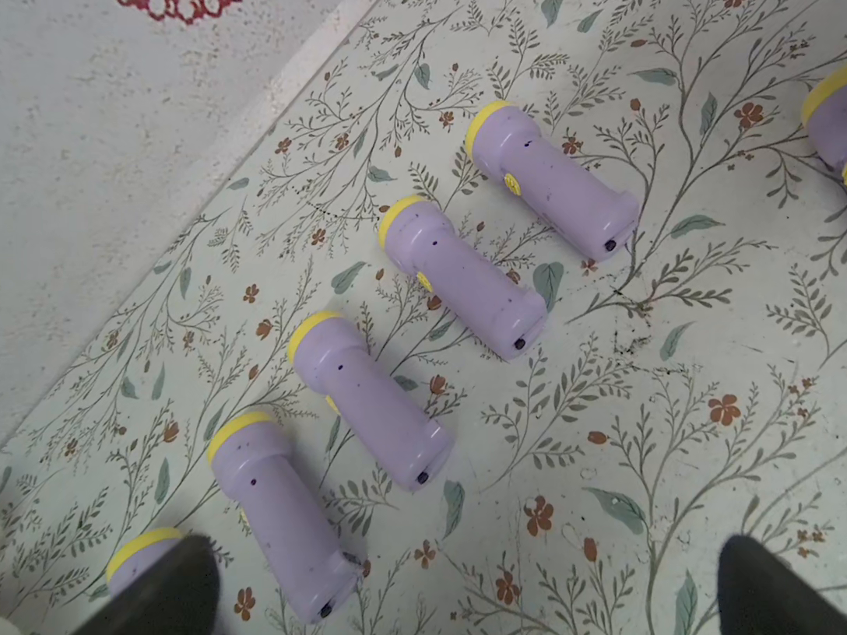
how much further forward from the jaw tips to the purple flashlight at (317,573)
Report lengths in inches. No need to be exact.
5 inches.
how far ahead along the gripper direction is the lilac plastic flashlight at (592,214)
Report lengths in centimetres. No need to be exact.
21 centimetres.
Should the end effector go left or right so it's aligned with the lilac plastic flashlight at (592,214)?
Right.
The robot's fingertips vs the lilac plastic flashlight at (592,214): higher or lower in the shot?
Lower.
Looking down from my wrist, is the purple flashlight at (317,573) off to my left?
Yes.
